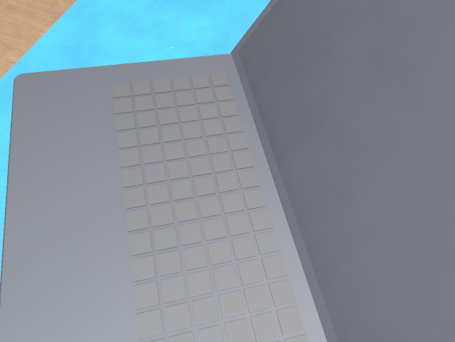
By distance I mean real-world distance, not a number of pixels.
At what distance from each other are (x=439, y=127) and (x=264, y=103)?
15.3 centimetres

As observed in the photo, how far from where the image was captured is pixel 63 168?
0.288m

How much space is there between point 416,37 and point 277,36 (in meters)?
0.130

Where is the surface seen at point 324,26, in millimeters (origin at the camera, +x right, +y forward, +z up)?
(75, 273, 112)

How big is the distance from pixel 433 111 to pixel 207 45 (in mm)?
258

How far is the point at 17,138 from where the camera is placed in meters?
0.298

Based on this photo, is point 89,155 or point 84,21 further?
point 84,21

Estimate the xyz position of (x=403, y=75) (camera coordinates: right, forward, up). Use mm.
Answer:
(109, 218, 59)

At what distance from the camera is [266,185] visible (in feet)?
0.978

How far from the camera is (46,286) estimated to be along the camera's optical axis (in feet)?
0.798

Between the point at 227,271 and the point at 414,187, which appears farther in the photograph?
the point at 227,271

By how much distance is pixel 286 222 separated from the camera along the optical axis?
28.3 centimetres

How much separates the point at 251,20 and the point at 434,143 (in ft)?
0.946

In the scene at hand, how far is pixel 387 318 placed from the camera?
0.210 m

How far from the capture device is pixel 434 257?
7.60 inches

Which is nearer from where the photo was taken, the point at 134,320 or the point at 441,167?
the point at 441,167

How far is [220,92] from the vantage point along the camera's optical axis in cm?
34.3

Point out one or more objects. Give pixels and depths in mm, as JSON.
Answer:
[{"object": "laptop", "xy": [242, 187], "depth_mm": 294}]
